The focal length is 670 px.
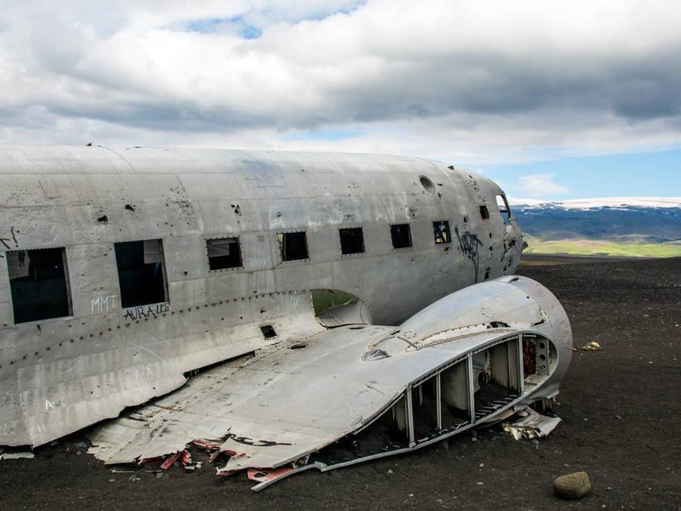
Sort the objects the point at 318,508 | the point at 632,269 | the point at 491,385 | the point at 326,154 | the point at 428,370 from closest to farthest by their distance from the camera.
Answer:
the point at 318,508 → the point at 428,370 → the point at 491,385 → the point at 326,154 → the point at 632,269

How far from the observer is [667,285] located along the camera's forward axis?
28.1 meters

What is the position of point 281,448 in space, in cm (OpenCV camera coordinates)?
(-73, 240, 838)

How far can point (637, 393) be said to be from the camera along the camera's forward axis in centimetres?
1366

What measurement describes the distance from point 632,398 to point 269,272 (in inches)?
300

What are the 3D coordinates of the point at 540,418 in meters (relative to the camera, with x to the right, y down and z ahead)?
(3.37, 2.74, 11.24)

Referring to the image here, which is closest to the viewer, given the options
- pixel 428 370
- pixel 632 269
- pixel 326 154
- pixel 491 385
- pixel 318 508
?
pixel 318 508

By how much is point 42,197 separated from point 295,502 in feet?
18.9

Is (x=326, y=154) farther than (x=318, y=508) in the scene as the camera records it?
Yes

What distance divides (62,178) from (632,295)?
2271 centimetres

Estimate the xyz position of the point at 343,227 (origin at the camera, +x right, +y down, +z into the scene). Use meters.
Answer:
(0.06, -0.55, 13.34)

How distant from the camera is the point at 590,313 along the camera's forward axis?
23118 millimetres

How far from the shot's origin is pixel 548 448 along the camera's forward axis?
10.4 m

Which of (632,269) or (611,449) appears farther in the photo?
(632,269)

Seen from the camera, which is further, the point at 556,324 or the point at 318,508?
the point at 556,324

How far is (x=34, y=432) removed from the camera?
371 inches

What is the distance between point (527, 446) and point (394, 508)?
3.40 m

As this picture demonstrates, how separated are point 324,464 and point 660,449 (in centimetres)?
561

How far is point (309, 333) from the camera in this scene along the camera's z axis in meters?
12.6

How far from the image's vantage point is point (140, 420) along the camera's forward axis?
9995mm

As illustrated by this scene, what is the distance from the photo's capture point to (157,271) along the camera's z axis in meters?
13.1

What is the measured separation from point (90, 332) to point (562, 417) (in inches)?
317

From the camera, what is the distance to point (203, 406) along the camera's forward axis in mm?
10035
